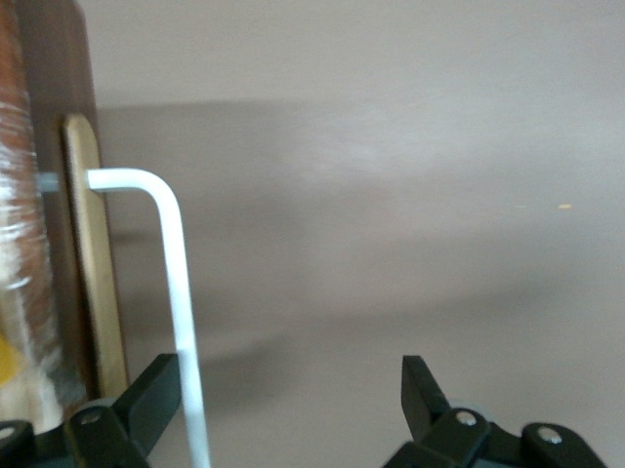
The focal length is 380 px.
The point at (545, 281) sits 34.4 cm from the camera.
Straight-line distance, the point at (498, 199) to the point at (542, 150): 6.4 cm.
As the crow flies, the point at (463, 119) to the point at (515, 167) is 6.5 cm.
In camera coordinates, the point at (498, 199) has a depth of 33.3 cm.
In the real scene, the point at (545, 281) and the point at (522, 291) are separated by 2.5 cm, point to point.
